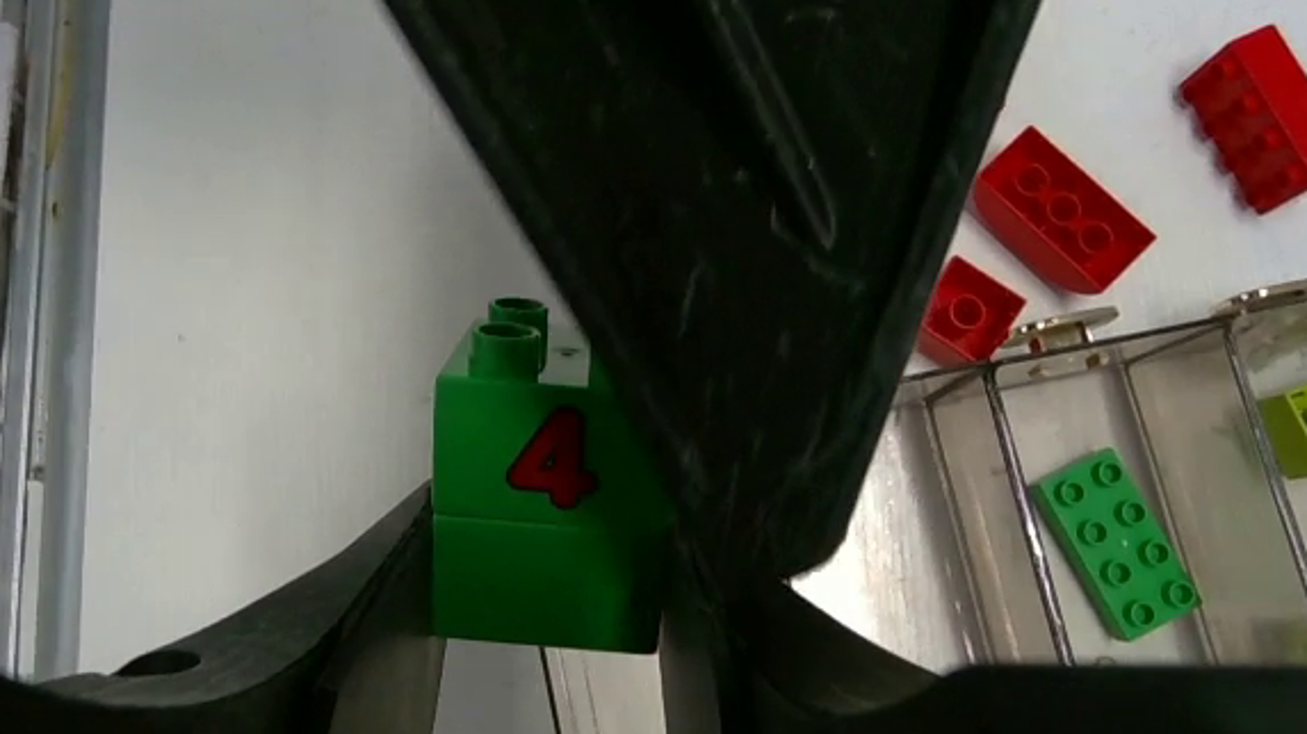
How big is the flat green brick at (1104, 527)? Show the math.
Physical span ≈ 6.4 cm
Endpoints: (1068, 464), (1160, 624)
Apparent span = √((1160 − 1068)² + (624 − 464)²) = 185 px
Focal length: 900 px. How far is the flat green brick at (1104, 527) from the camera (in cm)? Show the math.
Depth = focal length × physical span / apparent span = 900 × 6.4 / 185 = 31.1 cm
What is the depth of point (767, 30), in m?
0.08
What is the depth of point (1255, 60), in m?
0.33
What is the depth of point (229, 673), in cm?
7.0
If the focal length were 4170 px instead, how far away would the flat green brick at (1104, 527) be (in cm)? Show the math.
Depth = focal length × physical span / apparent span = 4170 × 6.4 / 185 = 144.3 cm
